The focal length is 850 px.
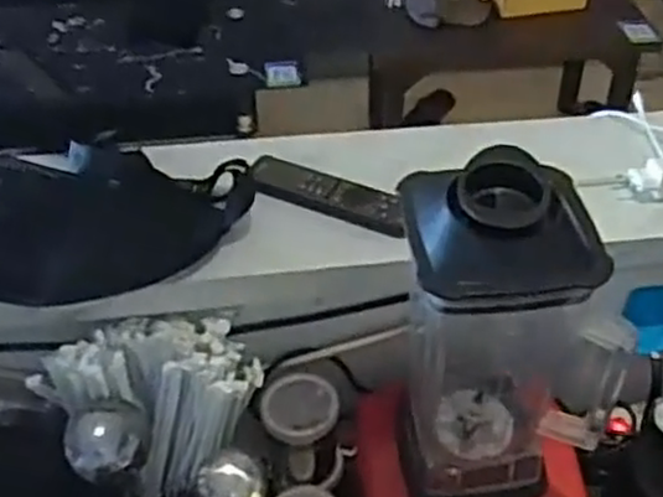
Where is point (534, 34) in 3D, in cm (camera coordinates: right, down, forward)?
(53.5, -56.5, 219.0)

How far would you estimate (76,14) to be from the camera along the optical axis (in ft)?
7.64

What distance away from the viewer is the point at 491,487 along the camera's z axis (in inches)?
28.23

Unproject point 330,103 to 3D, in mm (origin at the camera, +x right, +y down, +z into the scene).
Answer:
(-2, -421, 2469)

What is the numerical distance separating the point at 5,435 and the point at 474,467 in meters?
0.41

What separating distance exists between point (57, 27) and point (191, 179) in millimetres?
1639

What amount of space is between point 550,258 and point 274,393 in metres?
0.32

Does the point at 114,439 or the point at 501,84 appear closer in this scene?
the point at 114,439

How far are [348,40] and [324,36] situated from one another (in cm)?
6.9

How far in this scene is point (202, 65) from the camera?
2.13 metres

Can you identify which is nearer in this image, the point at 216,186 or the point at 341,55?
the point at 216,186

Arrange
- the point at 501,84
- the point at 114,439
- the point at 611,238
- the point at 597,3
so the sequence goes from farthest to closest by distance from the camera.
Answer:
the point at 501,84, the point at 597,3, the point at 611,238, the point at 114,439

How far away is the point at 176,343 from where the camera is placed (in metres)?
0.74

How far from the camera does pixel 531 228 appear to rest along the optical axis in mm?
571

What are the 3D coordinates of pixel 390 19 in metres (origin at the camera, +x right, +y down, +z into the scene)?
(0.155, -0.598, 2.193)

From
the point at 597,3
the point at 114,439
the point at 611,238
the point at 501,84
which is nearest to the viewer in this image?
the point at 114,439

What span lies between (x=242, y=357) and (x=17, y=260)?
8.07 inches

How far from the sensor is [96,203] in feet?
2.65

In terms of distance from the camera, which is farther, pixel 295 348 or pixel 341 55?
pixel 341 55

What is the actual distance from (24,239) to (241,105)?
4.772ft

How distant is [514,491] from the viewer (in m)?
0.73

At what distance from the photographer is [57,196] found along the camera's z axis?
804mm

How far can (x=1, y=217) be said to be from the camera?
77.3 cm
